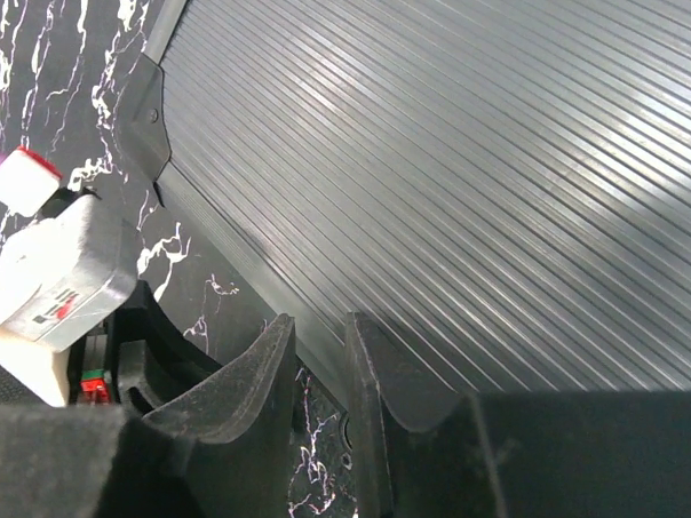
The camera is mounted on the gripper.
Is point (6, 181) nearer the camera than point (445, 206), or is it the reverse? Tell me briefly.
I'd say point (445, 206).

Is point (515, 202) nearer the camera than point (327, 476), or is it the reverse? Tell me briefly.
I'd say point (515, 202).

Is point (212, 82) nearer the camera than point (511, 110), or is it the reverse? Tell me briefly.
I'd say point (511, 110).

does point (654, 225) sit further than 5 cm away from the lens
Answer yes or no.
Yes

